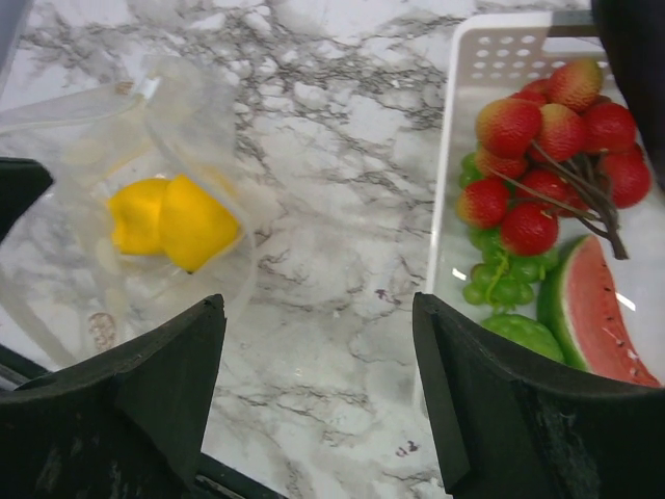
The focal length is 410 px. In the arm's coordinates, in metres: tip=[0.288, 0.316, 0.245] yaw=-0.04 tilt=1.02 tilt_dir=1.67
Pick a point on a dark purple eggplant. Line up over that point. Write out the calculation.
Dark purple eggplant: at (629, 25)
Going straight down, the gripper lands at: (387, 305)
Gap right in the picture ≈ 0.157 m
Gap up in the picture ≈ 0.158 m
Picture right, in the arm's axes = (cos(yaw), sin(yaw)) = (cos(-0.04), sin(-0.04)) = (0.999, -0.040)
Picture up, in the arm's axes = (-sin(yaw), cos(yaw)) = (0.040, 0.999)
Move = gap right * picture right + gap up * picture up = 0.157 * (0.999, -0.040) + 0.158 * (0.040, 0.999) = (0.163, 0.152) m
Goal = tip + move = (0.288, 0.316) + (0.163, 0.152) = (0.451, 0.468) m
Length of the move = sqrt(0.163^2 + 0.152^2) = 0.223 m
Lined up to begin with (within 0.02 m)? 0.223 >= 0.02, so no
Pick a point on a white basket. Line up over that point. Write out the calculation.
White basket: at (502, 52)
Going straight down, the gripper lands at: (387, 305)
Gap right in the picture ≈ 0.100 m
Gap up in the picture ≈ 0.191 m
Picture right, in the arm's axes = (cos(yaw), sin(yaw)) = (cos(-0.04), sin(-0.04)) = (0.999, -0.040)
Picture up, in the arm's axes = (-sin(yaw), cos(yaw)) = (0.040, 0.999)
Move = gap right * picture right + gap up * picture up = 0.100 * (0.999, -0.040) + 0.191 * (0.040, 0.999) = (0.108, 0.187) m
Goal = tip + move = (0.288, 0.316) + (0.108, 0.187) = (0.396, 0.503) m
Length of the move = sqrt(0.108^2 + 0.187^2) = 0.216 m
Lined up to begin with (within 0.02 m)? 0.216 >= 0.02, so no
